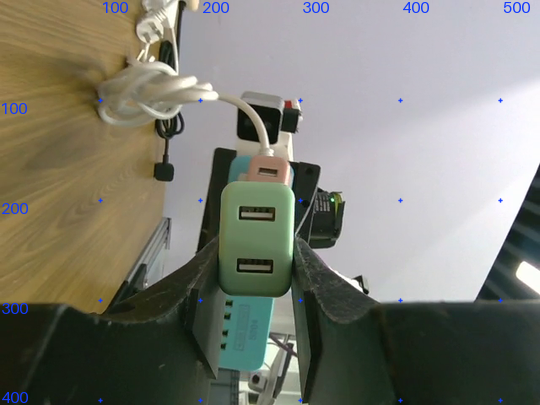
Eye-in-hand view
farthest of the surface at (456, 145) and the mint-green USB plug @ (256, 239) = the surface at (456, 145)
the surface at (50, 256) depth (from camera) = 11.4 inches
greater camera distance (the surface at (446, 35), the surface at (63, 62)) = the surface at (446, 35)
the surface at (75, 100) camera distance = 11.4 inches
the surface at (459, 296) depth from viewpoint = 40.0 inches
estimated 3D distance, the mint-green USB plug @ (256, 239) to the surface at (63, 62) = 10.0 inches
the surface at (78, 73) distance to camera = 11.2 inches
